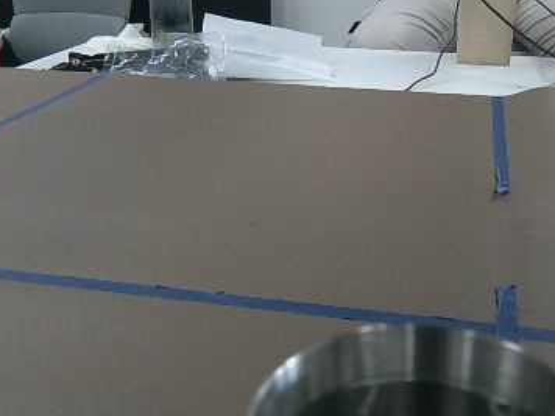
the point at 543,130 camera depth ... 57.3 cm
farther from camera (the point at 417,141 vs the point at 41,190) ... the point at 417,141
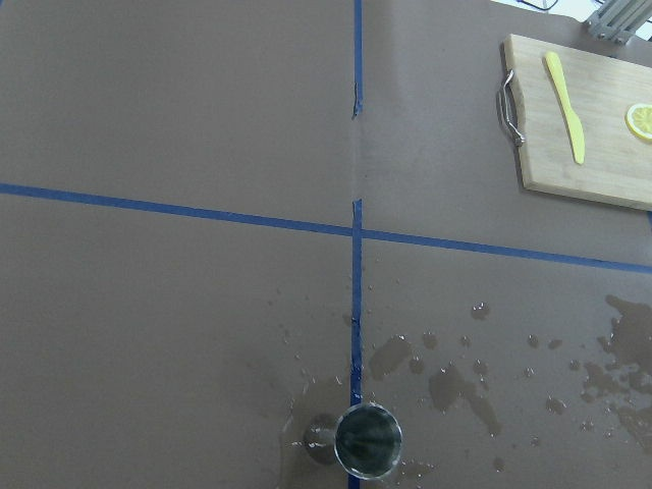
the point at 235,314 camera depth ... 43.9 cm
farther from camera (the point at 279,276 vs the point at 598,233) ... the point at 598,233
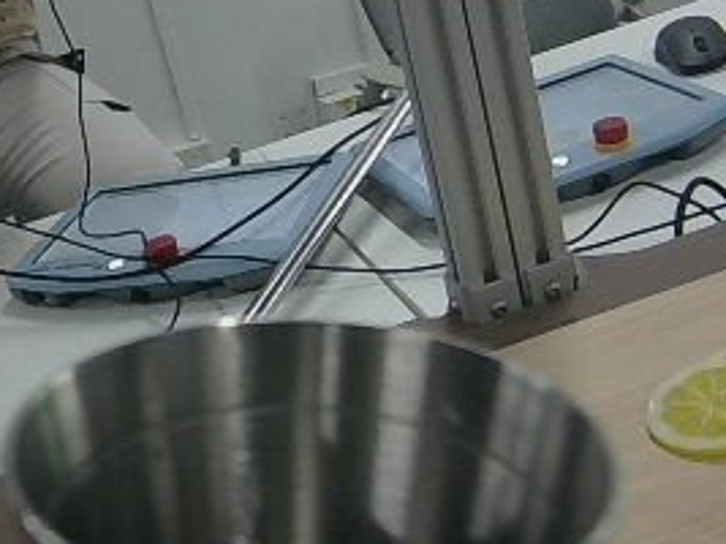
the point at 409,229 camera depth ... 112.1 cm
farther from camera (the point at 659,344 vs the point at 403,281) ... the point at 403,281
